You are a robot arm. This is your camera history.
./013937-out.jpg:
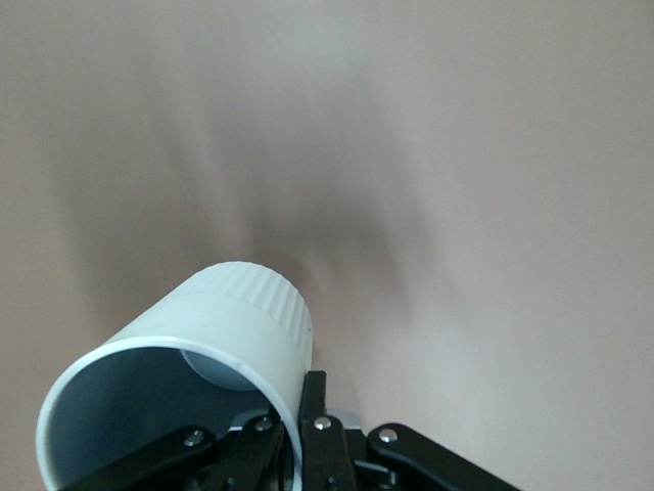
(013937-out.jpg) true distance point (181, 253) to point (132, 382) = 145 mm
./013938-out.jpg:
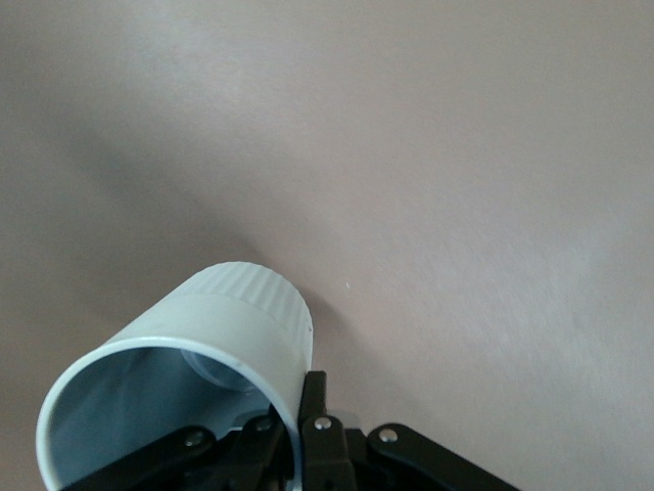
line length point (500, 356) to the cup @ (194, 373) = 180 mm
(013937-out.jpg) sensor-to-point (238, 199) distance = 295 mm
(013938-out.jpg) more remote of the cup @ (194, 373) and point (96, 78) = point (96, 78)
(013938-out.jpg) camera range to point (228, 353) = 117 mm
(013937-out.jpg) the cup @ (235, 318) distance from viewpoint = 135 mm
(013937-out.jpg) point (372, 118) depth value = 284 mm
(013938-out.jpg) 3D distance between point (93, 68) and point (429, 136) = 204 mm
